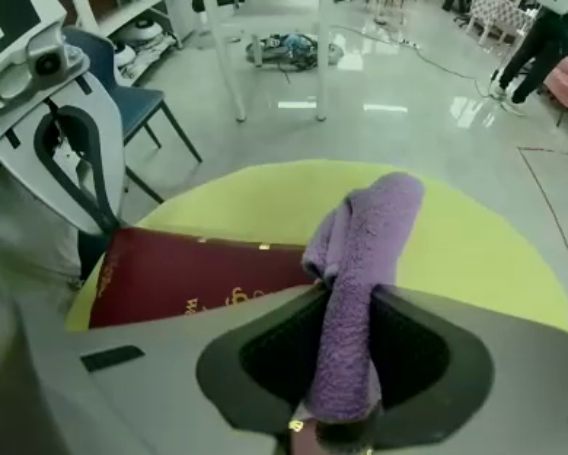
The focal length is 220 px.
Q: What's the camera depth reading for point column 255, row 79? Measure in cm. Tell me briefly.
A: 143.0 centimetres.
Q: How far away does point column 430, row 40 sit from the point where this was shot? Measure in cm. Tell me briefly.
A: Its depth is about 164.0 centimetres.
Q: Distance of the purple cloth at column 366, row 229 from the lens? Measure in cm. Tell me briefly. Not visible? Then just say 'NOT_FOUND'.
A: Depth: 10.0 centimetres.
